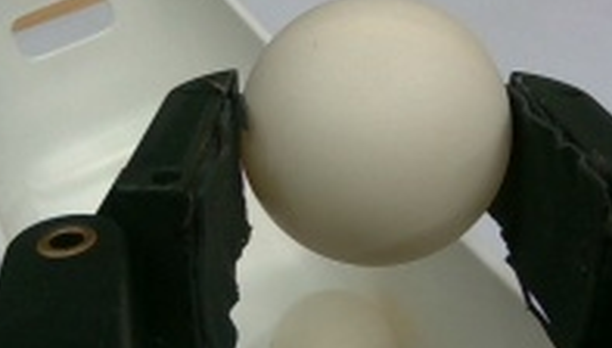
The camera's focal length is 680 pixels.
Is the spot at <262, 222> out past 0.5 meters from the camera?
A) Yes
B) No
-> B) No
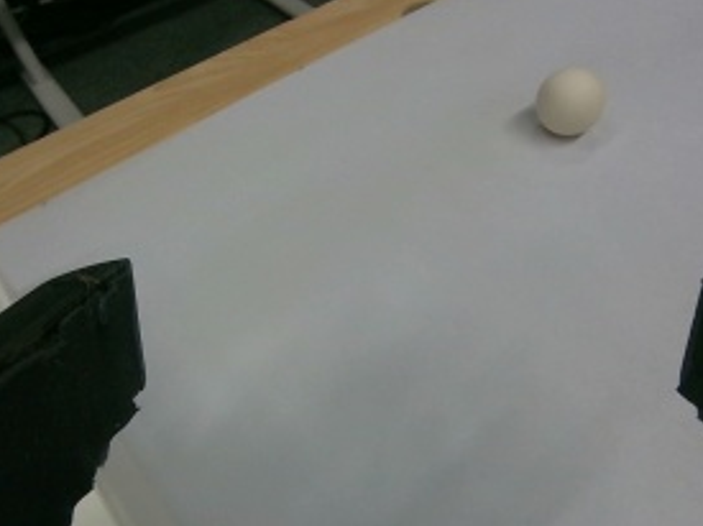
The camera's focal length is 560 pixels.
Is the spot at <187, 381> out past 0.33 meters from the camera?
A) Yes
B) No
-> B) No
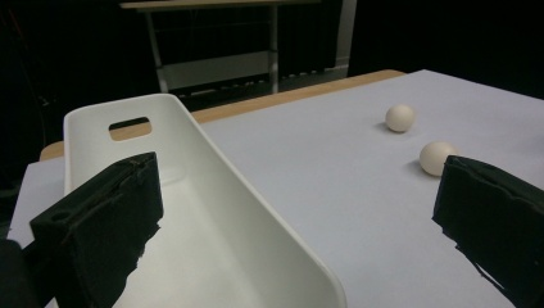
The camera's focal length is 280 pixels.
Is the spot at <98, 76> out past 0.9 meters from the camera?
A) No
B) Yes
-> B) Yes
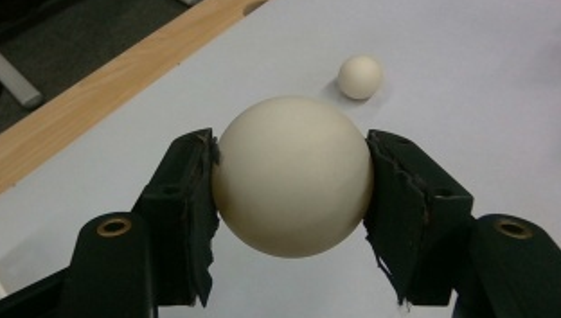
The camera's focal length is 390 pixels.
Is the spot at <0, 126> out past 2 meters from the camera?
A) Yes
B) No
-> B) No
